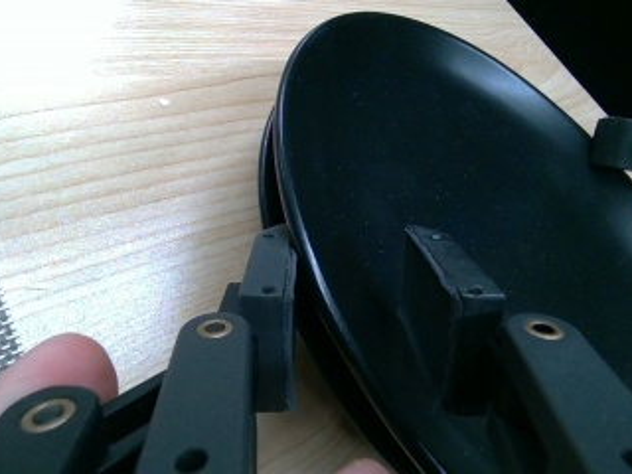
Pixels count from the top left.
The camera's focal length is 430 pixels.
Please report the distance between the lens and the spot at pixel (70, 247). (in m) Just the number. 0.122
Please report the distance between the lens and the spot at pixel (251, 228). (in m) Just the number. 0.154
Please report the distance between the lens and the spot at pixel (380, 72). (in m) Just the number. 0.190
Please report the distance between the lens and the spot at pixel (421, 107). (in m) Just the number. 0.203
